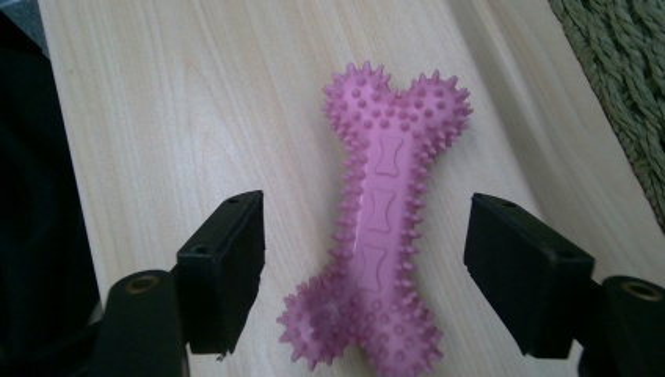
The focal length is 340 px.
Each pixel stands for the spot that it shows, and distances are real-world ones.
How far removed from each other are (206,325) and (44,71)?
1.014ft

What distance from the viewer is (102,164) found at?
16.4cm

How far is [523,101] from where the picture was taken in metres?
0.152

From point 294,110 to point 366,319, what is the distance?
0.097 m

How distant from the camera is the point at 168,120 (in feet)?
0.541

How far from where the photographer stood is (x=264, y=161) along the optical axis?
0.516 ft

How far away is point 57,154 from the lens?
0.772 ft

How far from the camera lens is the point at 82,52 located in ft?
0.575

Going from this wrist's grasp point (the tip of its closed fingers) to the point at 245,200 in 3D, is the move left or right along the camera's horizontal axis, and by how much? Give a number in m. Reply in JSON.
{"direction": "left", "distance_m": 0.032}

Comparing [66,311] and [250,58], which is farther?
[66,311]

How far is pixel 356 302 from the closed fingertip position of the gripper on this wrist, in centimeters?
3.1

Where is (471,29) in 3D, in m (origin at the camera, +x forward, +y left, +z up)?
(0.160, -0.066, 0.076)

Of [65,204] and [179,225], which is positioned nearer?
[179,225]

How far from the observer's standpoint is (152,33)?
17.4 cm

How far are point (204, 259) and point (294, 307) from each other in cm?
6.3

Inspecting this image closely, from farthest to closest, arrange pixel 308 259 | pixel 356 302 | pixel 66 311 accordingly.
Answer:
1. pixel 66 311
2. pixel 308 259
3. pixel 356 302

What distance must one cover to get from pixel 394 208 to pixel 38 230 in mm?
222

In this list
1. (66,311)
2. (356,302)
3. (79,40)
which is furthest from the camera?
(66,311)

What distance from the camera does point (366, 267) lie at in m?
0.120

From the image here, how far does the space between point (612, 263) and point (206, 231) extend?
157 mm

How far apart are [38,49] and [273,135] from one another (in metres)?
0.339

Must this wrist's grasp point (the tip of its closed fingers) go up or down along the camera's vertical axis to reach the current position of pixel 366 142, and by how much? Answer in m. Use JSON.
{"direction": "up", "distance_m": 0.026}

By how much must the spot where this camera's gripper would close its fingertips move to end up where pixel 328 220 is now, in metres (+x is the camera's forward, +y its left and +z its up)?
(0.038, 0.010, -0.006)

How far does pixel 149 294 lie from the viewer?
0.208ft

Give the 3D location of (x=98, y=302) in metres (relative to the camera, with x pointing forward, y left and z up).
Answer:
(0.225, 0.155, -0.075)

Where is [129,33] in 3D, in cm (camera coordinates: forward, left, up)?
(17.5, 10.4, 8.1)

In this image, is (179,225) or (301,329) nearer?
(301,329)
